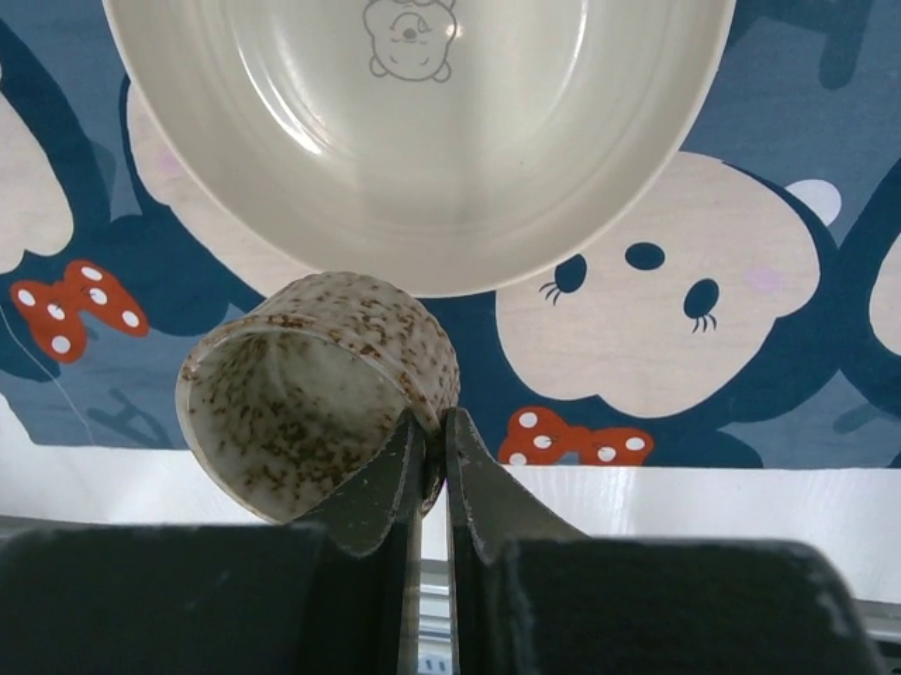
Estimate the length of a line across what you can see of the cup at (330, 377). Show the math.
Physical span ≈ 7.4 cm
Opposite edges: (198, 458), (431, 316)
Span in pixels = √((431 - 198)² + (458 - 316)²) = 273 px
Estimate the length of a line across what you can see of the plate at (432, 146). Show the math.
Physical span ≈ 18.0 cm
Opposite edges: (173, 148), (676, 148)
Span in pixels = 676 - 173 = 503 px
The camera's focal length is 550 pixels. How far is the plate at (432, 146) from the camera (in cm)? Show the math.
Depth = focal length × physical span / span in pixels = 550 × 18.0 / 503 = 19.7 cm
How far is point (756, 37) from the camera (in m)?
0.178
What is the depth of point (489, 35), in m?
0.188
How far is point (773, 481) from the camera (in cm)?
28.7
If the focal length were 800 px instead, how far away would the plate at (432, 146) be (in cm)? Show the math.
Depth = focal length × physical span / span in pixels = 800 × 18.0 / 503 = 28.6 cm
